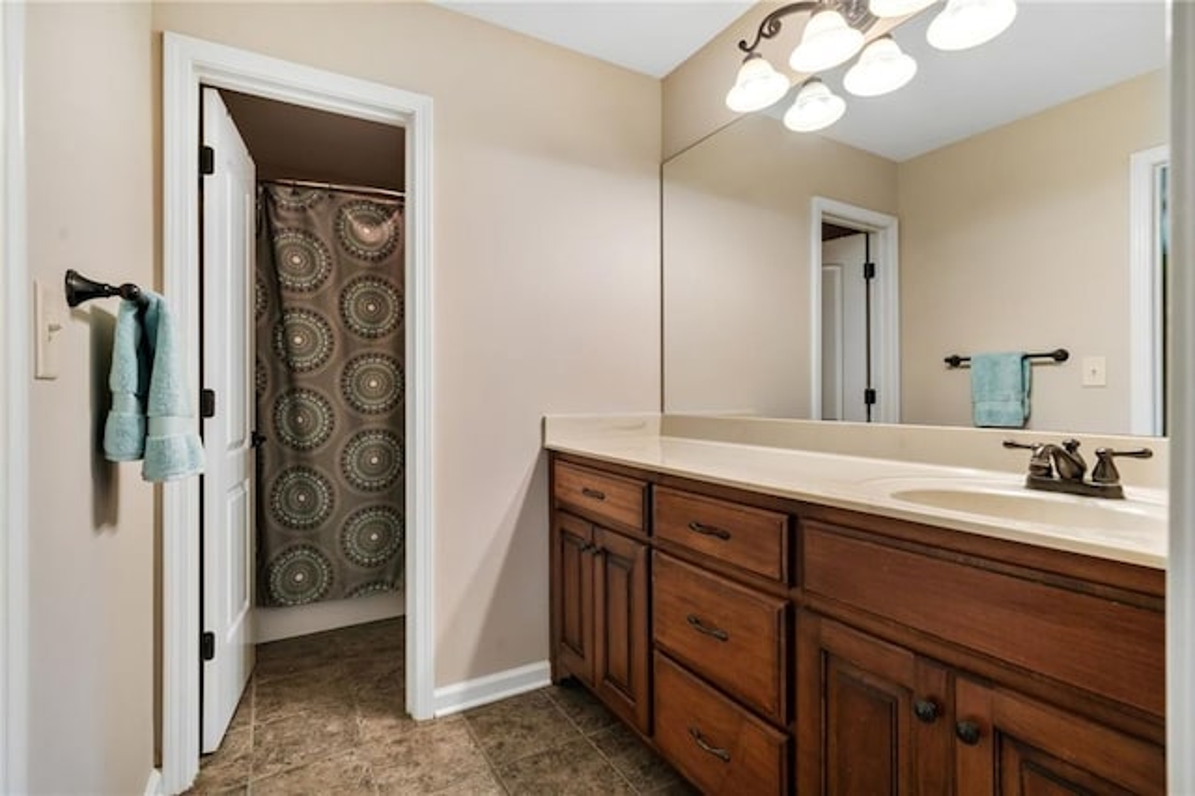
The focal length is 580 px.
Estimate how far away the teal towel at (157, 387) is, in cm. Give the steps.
Edge pixels: (125, 299), (159, 483)
True size ~ 36.0 cm
Apparent size = sqrt((159 - 125)**2 + (483 - 299)**2) = 187 px
Depth = focal length * true size / apparent size = 580 * 36.0 / 187 = 111.7 cm
